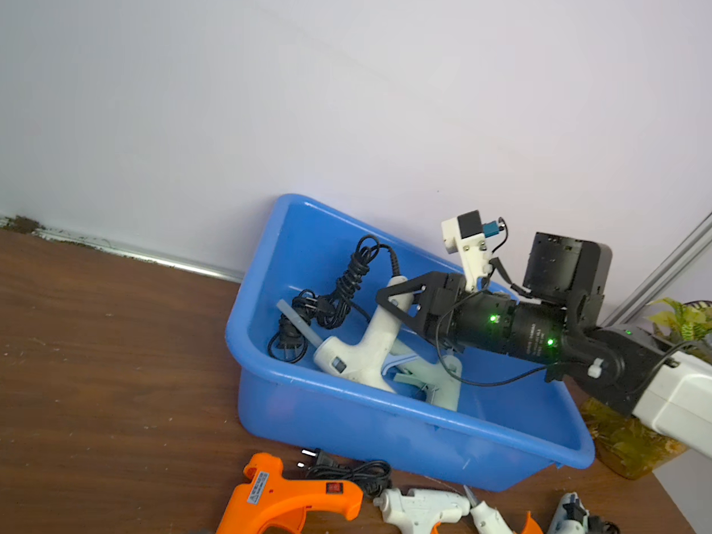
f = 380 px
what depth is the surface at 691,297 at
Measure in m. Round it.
Approximately 0.66 metres.
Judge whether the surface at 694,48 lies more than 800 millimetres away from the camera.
no
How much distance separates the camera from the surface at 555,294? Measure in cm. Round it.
Roughly 35 centimetres from the viewpoint.
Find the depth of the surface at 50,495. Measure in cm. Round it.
28 centimetres, roughly.
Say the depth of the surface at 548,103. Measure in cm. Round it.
51 centimetres.
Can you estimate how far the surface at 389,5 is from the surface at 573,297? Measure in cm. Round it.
About 33 centimetres apart.
